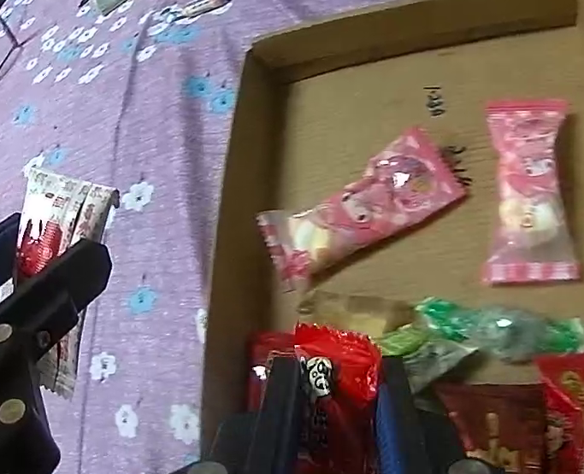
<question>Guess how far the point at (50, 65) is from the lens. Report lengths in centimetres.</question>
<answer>50.4 centimetres</answer>
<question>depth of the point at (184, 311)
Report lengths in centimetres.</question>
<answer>28.3 centimetres</answer>
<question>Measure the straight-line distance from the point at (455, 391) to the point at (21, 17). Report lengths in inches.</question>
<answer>28.5 inches</answer>
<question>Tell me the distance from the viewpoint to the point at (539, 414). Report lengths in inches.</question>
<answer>6.8 inches</answer>
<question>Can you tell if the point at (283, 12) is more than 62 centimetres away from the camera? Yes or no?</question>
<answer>no</answer>
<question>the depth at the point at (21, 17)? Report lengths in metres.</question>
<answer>0.625 metres</answer>
